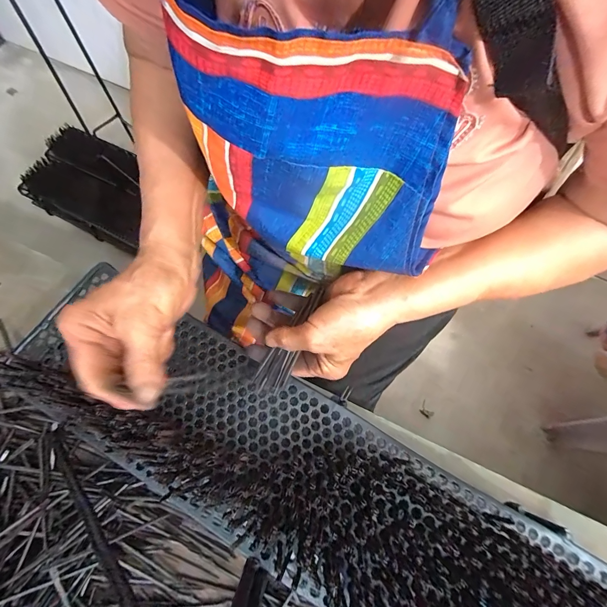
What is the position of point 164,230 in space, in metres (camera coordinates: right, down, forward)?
(-0.106, -0.055, 0.243)

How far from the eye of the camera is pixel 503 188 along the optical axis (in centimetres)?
22.5

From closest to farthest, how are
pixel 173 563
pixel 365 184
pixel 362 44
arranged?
1. pixel 362 44
2. pixel 365 184
3. pixel 173 563

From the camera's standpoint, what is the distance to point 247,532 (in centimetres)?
26.7

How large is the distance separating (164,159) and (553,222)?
1.044 ft

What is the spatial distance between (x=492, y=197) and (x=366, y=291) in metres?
0.109

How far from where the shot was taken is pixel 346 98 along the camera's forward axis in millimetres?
165

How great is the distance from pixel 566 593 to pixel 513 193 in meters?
0.281

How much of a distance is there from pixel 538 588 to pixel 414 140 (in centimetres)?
30.6

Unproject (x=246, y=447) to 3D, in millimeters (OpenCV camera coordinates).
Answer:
(-52, 131, 292)

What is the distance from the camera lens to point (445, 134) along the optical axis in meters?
0.177

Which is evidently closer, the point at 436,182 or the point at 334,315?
the point at 436,182

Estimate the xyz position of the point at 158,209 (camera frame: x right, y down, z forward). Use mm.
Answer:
(-114, -74, 251)

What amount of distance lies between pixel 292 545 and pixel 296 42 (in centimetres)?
33.5

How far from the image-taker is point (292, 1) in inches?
6.16

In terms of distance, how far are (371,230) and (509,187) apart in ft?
0.331

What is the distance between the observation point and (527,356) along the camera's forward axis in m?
0.957

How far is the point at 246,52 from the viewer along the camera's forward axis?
137mm

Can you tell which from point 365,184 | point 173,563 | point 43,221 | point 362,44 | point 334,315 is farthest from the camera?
point 43,221

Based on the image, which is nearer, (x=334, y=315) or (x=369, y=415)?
(x=334, y=315)

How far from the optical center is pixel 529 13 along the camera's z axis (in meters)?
0.132

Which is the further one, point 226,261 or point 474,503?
point 226,261

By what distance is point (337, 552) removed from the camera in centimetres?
25.8
